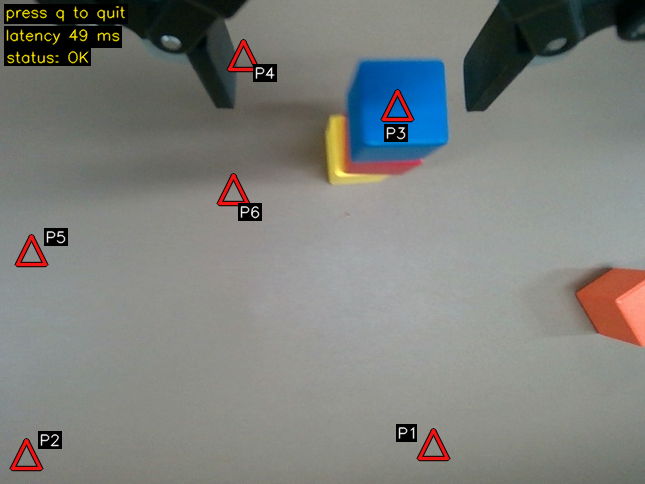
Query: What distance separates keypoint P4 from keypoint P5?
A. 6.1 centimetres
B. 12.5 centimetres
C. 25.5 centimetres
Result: C.
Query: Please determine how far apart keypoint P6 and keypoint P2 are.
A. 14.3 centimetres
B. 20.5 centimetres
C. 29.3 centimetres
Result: C.
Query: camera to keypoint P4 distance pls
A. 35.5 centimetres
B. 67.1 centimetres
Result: A.
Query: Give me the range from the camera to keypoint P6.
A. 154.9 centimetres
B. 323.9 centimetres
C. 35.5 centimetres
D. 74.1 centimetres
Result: C.
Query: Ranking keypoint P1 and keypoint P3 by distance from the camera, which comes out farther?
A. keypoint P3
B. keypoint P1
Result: B.
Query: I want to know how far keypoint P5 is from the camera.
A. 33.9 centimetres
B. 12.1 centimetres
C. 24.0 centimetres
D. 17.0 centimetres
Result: A.
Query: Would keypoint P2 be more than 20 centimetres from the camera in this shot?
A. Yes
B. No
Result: A.
